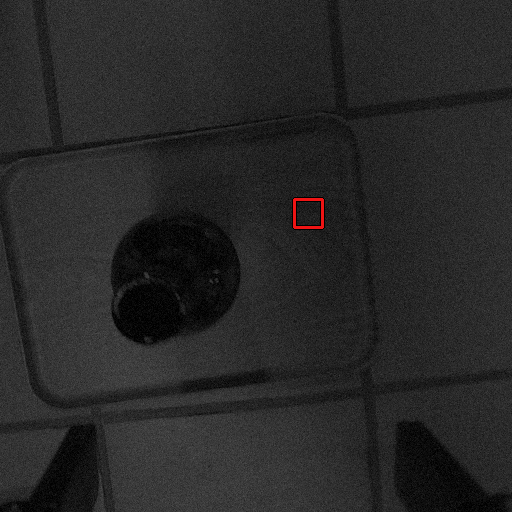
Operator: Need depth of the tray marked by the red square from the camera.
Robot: 0.425 m from the camera.
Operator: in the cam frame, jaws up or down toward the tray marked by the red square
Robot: Up from the camera's view.
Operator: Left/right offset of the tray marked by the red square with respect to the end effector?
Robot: Roughly 0.077 m to the right for the tray marked by the red square.
